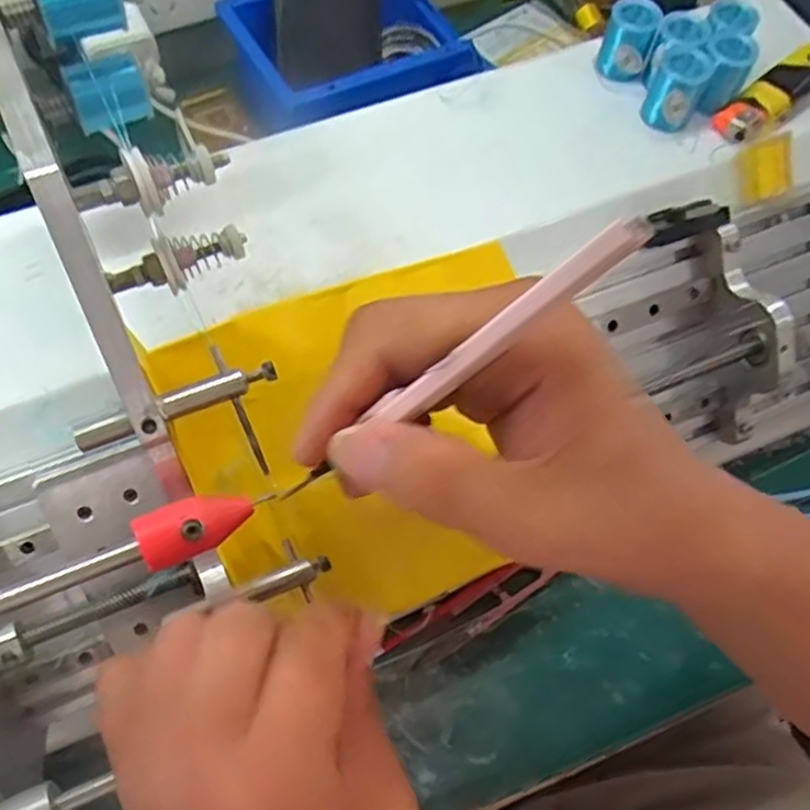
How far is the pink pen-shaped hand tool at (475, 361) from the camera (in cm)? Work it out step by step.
Opposite edges: (282, 498), (648, 222)
Actual size parallel to the image plane ≈ 13.3 cm
Apparent size = √((648 − 282)² + (498 − 222)²) = 458 px
Focal length ≈ 760 px
Depth = focal length × actual size / apparent size = 760 × 13.3 / 458 = 22.1 cm
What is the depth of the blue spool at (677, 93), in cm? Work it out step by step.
Opposite edges: (693, 47), (654, 130)
Actual size parallel to the image plane ≈ 4.7 cm
Apparent size = √((693 − 654)² + (130 − 47)²) = 92 px
Depth = focal length × actual size / apparent size = 760 × 4.7 / 92 = 38.8 cm
